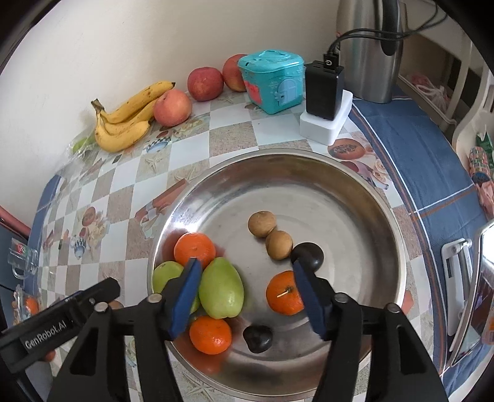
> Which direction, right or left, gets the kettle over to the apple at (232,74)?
left
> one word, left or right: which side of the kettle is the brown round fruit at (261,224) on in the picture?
left
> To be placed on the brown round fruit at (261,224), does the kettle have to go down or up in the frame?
down
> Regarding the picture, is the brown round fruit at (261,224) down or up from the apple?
down
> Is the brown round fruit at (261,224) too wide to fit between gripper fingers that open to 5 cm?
nope
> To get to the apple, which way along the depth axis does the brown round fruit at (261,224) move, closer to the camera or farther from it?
farther
